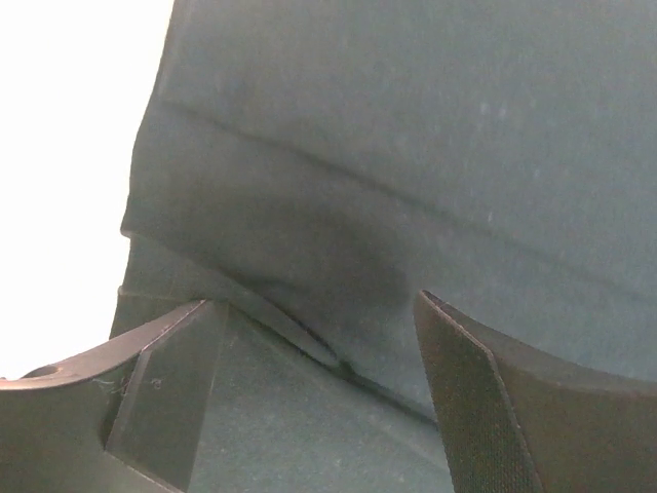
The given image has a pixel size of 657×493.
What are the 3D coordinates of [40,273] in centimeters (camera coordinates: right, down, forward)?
(-9.9, 0.8, 14.1)

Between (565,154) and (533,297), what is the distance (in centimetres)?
5.9

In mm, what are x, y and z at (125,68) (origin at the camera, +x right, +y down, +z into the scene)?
(-60, -56, 123)

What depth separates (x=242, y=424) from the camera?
6.70 inches

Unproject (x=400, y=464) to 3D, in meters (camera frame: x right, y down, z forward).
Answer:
(0.038, 0.100, 0.186)

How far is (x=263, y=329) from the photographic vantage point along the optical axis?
0.16 meters

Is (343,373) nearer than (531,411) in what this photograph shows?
No

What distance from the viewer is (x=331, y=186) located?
0.14 metres

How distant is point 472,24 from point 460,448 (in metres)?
0.13

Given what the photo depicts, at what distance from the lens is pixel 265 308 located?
0.513ft

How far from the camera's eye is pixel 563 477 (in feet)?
0.20

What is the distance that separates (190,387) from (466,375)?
0.247ft

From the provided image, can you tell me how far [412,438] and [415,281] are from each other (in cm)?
7.7

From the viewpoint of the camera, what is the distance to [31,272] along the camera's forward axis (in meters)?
0.14

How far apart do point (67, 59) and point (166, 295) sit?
82 millimetres

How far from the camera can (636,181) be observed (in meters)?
0.15

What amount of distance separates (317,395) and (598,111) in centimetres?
15.4

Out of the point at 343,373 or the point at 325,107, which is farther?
the point at 343,373

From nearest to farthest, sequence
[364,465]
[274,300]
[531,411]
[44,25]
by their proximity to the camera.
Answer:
[531,411] → [44,25] → [274,300] → [364,465]

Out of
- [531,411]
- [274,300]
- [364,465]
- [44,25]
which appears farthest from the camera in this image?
[364,465]

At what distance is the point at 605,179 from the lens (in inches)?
6.03

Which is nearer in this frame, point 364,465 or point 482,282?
point 482,282

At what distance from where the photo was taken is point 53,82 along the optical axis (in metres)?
0.12
